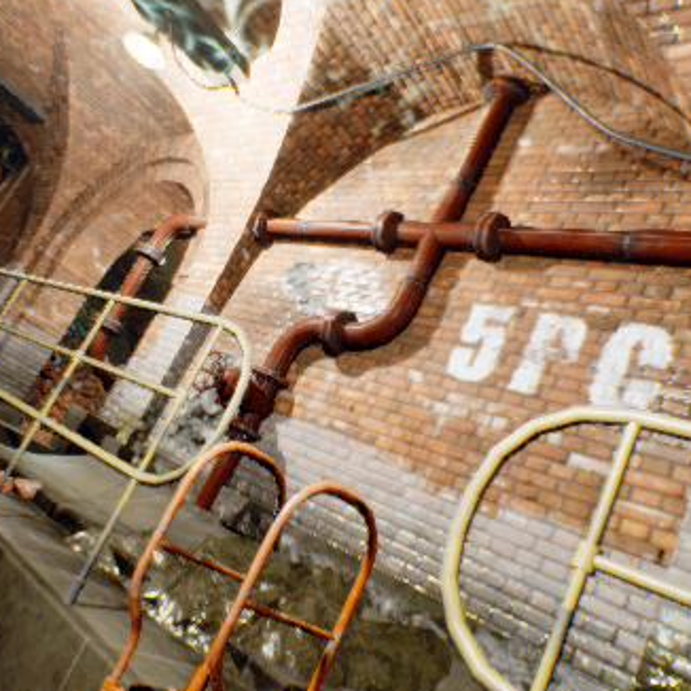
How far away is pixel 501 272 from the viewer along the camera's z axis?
519cm

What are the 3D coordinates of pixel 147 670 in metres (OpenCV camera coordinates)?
(-0.71, 1.14, 2.37)

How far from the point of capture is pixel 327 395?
18.1ft

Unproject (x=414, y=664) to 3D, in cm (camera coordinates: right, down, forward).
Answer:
(32, 161, 358)

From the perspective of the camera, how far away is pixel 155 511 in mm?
5183

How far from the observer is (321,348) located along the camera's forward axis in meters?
5.82

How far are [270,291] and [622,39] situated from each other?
357 cm

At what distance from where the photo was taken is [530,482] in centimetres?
429

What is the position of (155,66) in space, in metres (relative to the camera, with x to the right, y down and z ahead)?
(-1.83, -2.67, 6.19)

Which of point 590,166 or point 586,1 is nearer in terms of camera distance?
point 586,1

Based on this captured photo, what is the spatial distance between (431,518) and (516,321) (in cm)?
149

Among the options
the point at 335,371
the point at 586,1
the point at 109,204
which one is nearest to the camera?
the point at 586,1

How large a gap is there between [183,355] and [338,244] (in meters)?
1.90

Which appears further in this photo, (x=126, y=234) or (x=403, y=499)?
(x=126, y=234)

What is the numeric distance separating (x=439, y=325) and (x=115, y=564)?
286 centimetres

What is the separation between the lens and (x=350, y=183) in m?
6.75

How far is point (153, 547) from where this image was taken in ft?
6.84

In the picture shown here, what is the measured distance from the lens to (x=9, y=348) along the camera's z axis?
9.51 metres

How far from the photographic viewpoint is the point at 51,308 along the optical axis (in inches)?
389

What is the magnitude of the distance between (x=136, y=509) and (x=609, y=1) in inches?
188

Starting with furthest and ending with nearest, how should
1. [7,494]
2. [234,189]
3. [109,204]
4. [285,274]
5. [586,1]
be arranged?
[109,204], [234,189], [285,274], [586,1], [7,494]

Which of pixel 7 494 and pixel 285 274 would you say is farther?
pixel 285 274

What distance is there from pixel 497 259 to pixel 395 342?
988 mm
